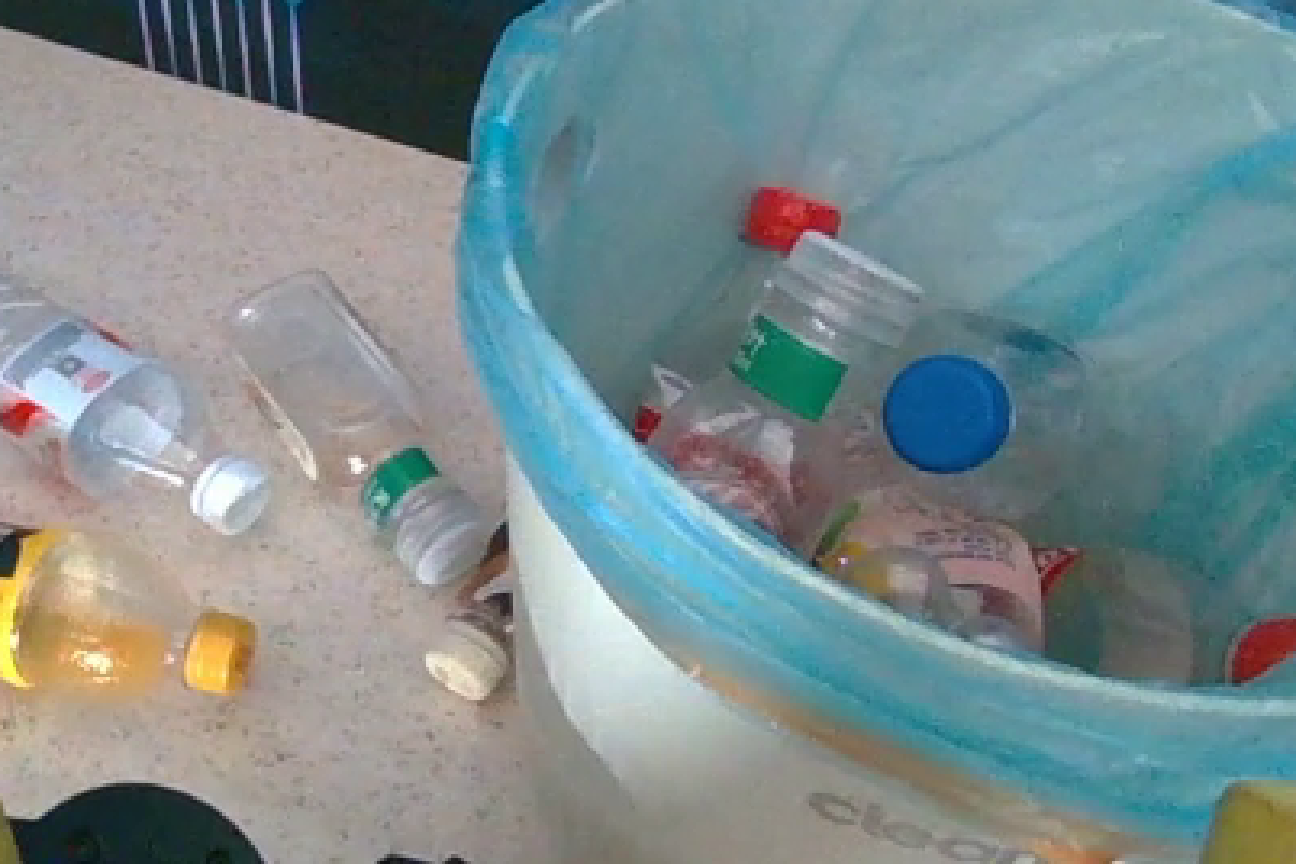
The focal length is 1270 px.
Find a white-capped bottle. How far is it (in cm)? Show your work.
Pixel: (91, 407)
Edge pixels: (25, 451), (100, 330)
Size in pixels = √((100 - 25)² + (451 - 330)²) = 142 px
Physical size ≈ 6.2 cm
Distance from the camera = focal length × physical size / size in pixels = 1270 × 6.2 / 142 = 55.5 cm
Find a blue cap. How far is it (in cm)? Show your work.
Pixel: (946, 401)
Edge pixels: (884, 414), (1010, 414)
Size in pixels = 1010 - 884 = 126 px
Physical size ≈ 3.1 cm
Distance from the camera = focal length × physical size / size in pixels = 1270 × 3.1 / 126 = 31.2 cm
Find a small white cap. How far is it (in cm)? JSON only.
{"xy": [230, 494], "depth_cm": 53.6}
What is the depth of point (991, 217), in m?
0.438
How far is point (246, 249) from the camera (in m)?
0.710
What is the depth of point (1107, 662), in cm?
38.4
